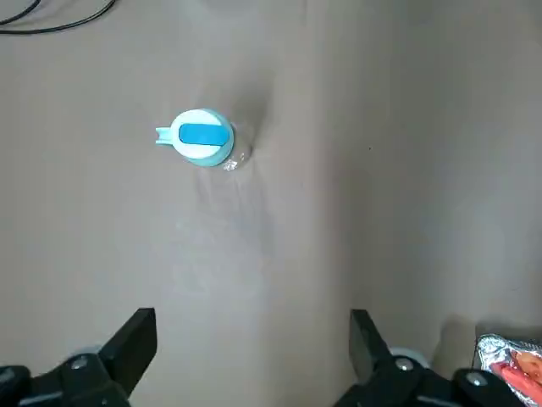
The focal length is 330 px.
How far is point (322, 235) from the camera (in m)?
0.563
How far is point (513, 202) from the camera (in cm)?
55.1
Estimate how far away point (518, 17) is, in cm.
52.1
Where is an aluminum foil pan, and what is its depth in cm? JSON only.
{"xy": [514, 360], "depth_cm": 55.7}
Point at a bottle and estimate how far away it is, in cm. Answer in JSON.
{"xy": [201, 135], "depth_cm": 35.4}
